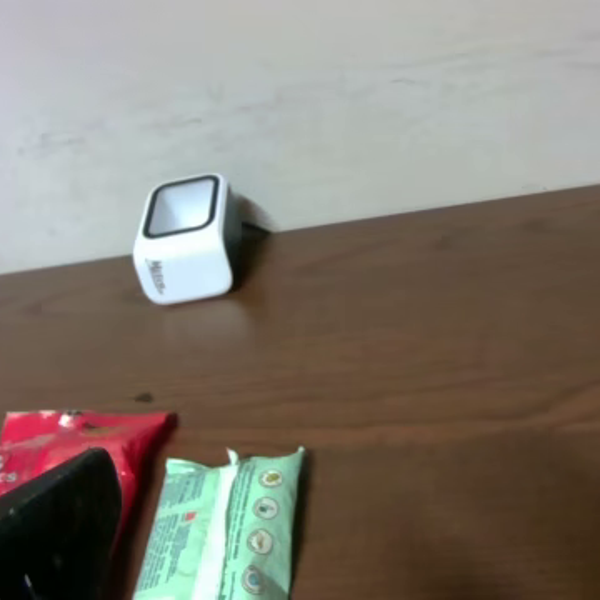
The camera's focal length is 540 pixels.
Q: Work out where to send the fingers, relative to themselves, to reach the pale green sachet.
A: 78mm to the left; 138mm down; 110mm forward.
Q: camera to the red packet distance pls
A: 342mm.
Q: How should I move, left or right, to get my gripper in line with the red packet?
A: Left.
